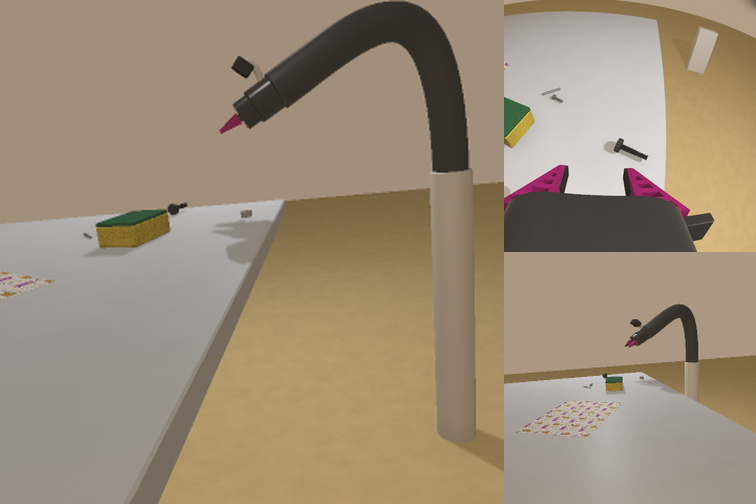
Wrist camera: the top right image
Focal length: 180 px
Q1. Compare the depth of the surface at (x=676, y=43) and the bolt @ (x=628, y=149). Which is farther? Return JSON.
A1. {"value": "surface at (x=676, y=43)"}

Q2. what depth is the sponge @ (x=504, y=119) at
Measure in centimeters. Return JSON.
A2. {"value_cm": 25.9}

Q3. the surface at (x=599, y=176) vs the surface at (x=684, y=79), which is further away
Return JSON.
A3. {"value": "surface at (x=684, y=79)"}

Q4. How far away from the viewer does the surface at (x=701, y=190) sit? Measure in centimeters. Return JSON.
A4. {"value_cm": 94.4}

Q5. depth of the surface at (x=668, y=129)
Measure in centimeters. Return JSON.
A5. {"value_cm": 119.9}

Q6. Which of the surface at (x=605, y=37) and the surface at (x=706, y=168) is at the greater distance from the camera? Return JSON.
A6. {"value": "surface at (x=706, y=168)"}

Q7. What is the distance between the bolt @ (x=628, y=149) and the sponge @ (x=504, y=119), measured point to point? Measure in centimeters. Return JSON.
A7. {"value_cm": 22.1}

